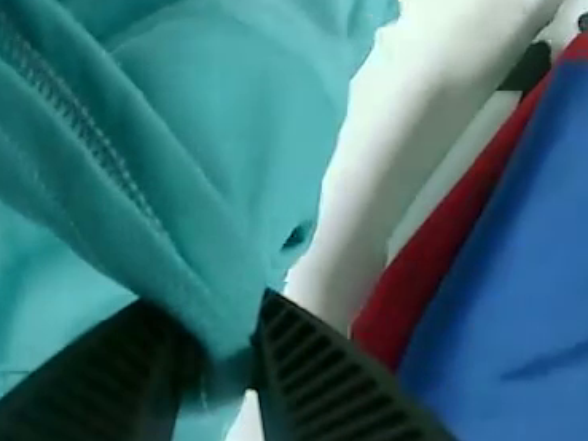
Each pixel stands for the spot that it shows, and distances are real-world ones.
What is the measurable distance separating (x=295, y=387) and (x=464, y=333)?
0.406 feet

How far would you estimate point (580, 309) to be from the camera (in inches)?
8.81

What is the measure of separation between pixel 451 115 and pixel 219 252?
0.158m

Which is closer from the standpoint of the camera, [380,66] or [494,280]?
[494,280]

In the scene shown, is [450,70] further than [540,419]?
Yes

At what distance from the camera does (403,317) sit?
0.239 metres

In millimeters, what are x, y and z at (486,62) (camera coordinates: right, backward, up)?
(70, -263, 57)

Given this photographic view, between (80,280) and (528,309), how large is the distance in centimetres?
13.9

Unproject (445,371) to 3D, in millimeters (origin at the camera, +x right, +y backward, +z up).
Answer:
(45, -218, -45)

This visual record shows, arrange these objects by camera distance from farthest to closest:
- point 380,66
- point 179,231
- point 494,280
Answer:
point 380,66 > point 494,280 > point 179,231

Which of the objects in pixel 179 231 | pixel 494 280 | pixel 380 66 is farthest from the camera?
pixel 380 66

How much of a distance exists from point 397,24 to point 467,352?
116mm

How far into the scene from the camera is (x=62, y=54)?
0.128 m

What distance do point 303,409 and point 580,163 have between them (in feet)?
0.510

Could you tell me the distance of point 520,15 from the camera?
0.262 meters

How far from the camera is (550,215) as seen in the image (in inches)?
8.67

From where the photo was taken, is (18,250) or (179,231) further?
(18,250)

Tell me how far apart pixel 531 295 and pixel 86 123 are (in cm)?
14.7

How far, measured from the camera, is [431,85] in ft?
0.857

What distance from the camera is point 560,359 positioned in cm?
22.2

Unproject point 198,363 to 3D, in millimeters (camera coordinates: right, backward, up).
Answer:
(-17, -128, -26)

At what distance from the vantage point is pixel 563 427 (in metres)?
0.225

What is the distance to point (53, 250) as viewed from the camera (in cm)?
22.8
